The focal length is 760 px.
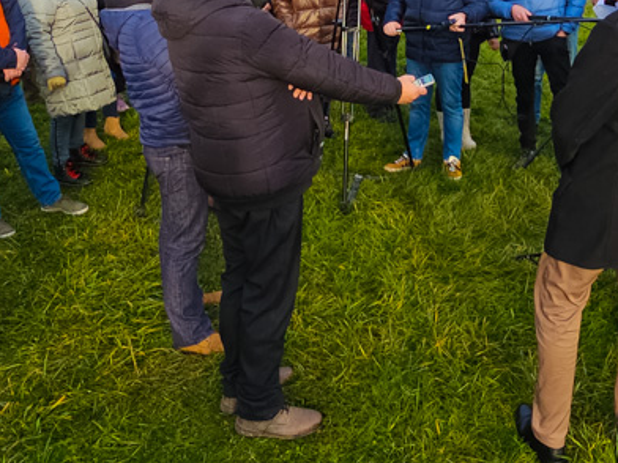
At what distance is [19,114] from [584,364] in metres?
3.60

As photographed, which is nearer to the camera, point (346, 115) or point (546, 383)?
point (546, 383)

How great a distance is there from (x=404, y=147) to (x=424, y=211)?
134cm

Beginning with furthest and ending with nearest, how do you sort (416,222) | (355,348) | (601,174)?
1. (416,222)
2. (355,348)
3. (601,174)

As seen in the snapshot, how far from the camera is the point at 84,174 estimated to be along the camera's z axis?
229 inches

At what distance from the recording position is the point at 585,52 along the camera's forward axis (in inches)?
93.1

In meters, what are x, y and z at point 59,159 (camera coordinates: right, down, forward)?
(-1.89, -0.55, 5.64)

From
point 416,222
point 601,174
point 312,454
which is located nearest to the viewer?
point 601,174

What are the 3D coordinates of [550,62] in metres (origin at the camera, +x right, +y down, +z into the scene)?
(1.80, -1.27, 5.61)

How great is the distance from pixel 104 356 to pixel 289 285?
121 centimetres

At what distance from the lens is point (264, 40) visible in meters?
2.49

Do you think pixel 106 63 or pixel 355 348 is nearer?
pixel 355 348

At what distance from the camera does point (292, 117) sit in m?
2.75

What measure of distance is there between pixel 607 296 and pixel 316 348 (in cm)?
159

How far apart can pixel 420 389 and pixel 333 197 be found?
2112 mm

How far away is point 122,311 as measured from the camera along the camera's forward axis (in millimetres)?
4029

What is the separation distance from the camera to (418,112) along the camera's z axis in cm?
573

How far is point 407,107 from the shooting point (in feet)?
21.0

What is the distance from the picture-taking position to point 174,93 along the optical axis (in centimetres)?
346

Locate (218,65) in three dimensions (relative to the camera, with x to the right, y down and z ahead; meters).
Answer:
(-0.31, -0.57, 2.56)

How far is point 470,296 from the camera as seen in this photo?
13.5 feet

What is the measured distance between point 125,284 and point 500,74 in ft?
18.8
